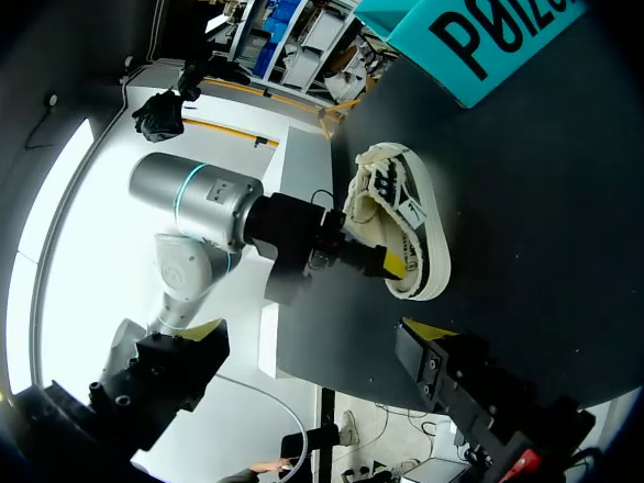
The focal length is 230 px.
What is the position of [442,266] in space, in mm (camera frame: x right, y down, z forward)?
(141, 29, 245)

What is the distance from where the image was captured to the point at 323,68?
208.9cm

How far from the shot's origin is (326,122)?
2117mm

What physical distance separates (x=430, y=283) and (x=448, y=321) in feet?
0.172

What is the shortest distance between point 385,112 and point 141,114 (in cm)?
163.4

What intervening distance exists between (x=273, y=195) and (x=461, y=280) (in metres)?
0.235

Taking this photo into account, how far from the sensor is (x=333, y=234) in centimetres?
25.1

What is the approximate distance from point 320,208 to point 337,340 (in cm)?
29.3

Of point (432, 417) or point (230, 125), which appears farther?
point (230, 125)

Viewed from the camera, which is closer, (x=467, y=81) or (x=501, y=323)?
(x=501, y=323)

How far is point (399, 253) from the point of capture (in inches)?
11.16

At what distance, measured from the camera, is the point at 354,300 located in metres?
0.411

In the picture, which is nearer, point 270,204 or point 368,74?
point 270,204

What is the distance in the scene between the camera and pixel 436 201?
0.283 meters

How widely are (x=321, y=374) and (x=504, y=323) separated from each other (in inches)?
15.79

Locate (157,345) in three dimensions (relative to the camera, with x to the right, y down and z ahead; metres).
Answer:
(-0.060, 0.038, 0.063)

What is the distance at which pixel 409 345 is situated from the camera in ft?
0.273

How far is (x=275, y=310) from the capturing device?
4.295 feet

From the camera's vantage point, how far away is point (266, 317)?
1455 millimetres

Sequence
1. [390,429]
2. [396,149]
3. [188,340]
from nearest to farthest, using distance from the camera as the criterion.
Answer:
[188,340] → [396,149] → [390,429]

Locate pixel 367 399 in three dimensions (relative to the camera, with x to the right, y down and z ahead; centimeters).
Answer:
(7.7, 25.7, 30.9)

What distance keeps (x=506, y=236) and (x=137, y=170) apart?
43.9 cm

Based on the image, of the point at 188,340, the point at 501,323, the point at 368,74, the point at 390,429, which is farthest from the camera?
the point at 368,74
